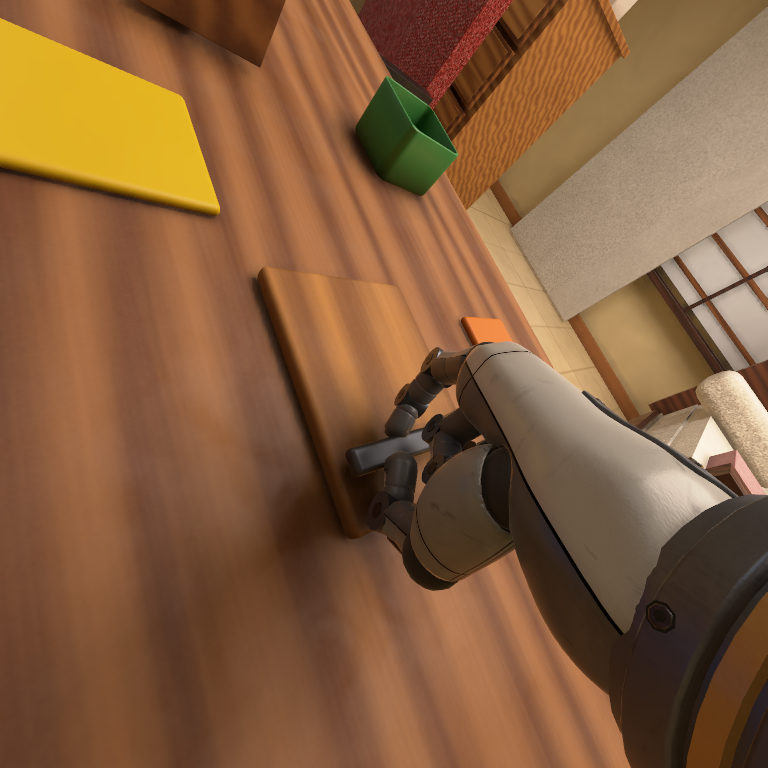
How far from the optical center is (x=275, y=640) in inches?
5.57

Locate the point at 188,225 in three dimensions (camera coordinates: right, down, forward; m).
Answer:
(-0.110, -0.090, 0.205)

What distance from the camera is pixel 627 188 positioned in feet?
9.710

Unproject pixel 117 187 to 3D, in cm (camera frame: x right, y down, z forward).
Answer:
(-13.3, -9.8, 18.2)

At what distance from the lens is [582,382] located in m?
2.999

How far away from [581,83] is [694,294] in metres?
2.007

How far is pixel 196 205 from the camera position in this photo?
0.207 metres

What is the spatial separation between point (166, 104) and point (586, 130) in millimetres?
4339

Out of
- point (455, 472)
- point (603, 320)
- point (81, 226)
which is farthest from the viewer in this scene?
point (603, 320)

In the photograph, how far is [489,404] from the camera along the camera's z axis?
0.362 feet

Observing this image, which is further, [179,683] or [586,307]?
[586,307]

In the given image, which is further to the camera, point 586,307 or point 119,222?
point 586,307

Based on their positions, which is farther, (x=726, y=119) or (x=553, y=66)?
(x=726, y=119)

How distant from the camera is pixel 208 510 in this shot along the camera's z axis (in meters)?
0.147

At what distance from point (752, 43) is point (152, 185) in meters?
4.021

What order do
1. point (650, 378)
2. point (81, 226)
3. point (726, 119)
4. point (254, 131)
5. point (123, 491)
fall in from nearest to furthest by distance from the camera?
point (123, 491)
point (81, 226)
point (254, 131)
point (726, 119)
point (650, 378)

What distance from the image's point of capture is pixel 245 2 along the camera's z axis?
278 mm

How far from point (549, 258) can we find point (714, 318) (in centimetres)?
135.7

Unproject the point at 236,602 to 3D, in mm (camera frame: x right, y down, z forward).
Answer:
(-57, 84, 139)

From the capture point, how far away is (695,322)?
296.6cm

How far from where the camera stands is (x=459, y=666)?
186mm

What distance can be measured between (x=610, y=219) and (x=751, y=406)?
6.730ft

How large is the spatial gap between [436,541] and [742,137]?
3816 mm
